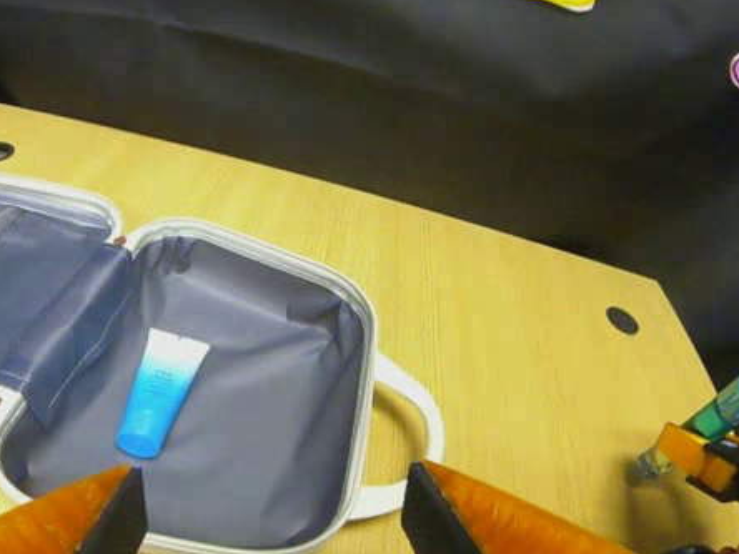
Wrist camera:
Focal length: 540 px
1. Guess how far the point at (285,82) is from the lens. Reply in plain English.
The point at (285,82) is at a depth of 58.8 cm.
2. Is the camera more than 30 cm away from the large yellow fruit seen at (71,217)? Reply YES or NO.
This photo doesn't show any large yellow fruit.
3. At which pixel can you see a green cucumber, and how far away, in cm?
I don't see the green cucumber anywhere in the frame.
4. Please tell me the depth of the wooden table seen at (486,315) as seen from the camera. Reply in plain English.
The depth of the wooden table seen at (486,315) is 57.4 cm.
